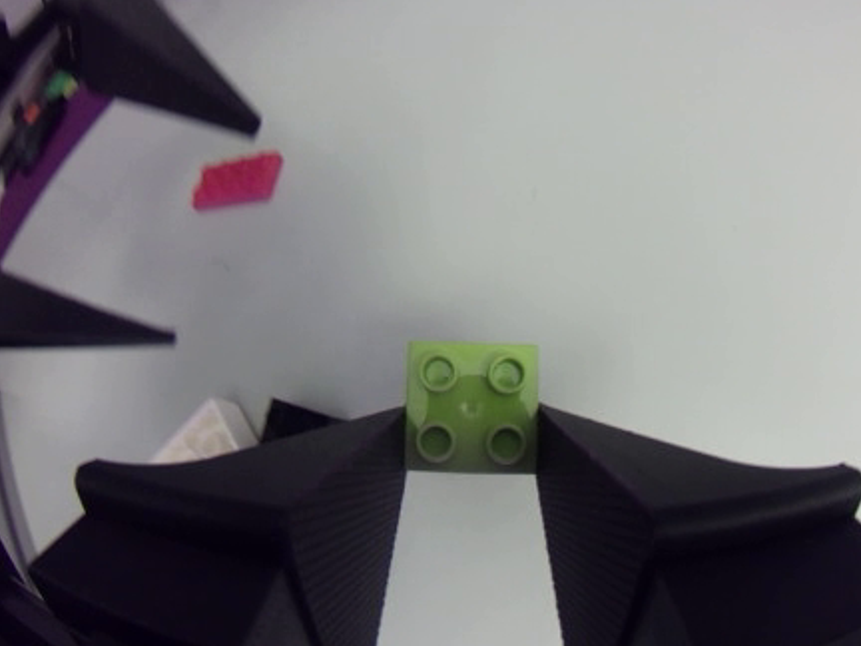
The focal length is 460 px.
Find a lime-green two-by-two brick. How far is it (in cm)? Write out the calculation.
Location: (469, 379)
Edges: (408, 405), (537, 408)
Apparent span = √((537 - 408)² + (408 - 405)²) = 129 px
True span ≈ 3.1 cm
Depth = focal length × true span / apparent span = 460 × 3.1 / 129 = 11.1 cm
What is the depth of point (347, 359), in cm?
19.6
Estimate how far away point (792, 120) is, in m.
0.199
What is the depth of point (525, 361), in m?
0.107
